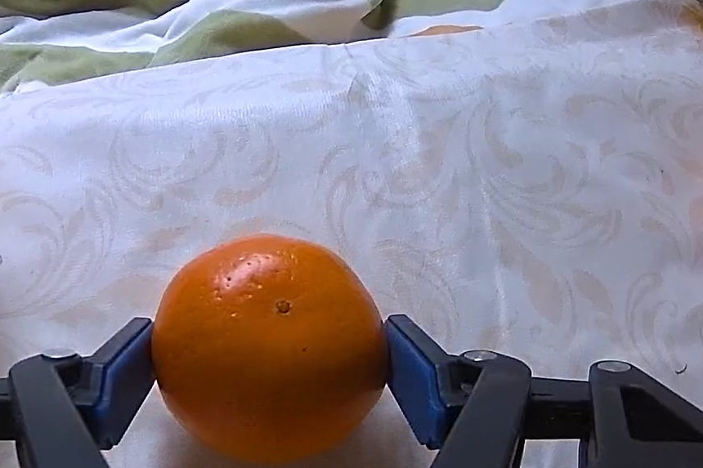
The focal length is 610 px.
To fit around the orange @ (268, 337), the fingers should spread 5.1 centimeters.
